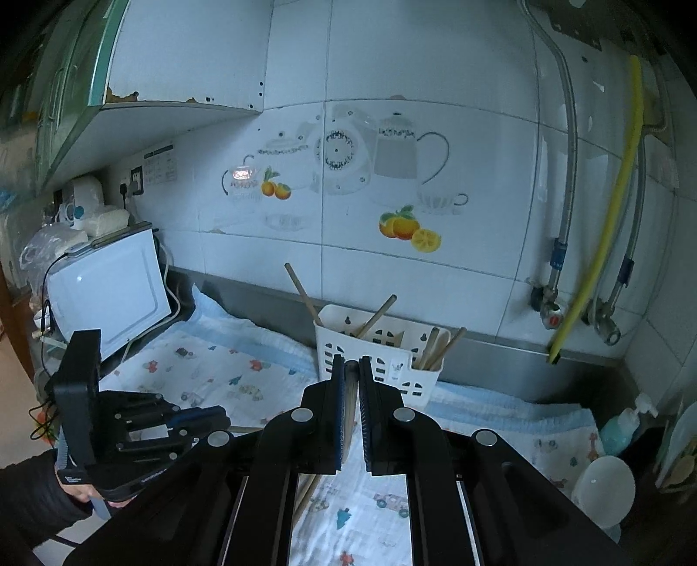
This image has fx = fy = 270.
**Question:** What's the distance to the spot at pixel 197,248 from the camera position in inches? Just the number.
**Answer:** 22.8

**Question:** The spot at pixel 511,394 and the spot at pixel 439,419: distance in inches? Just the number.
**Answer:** 6.4

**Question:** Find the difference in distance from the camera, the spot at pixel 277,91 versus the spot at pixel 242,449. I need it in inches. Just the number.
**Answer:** 11.4

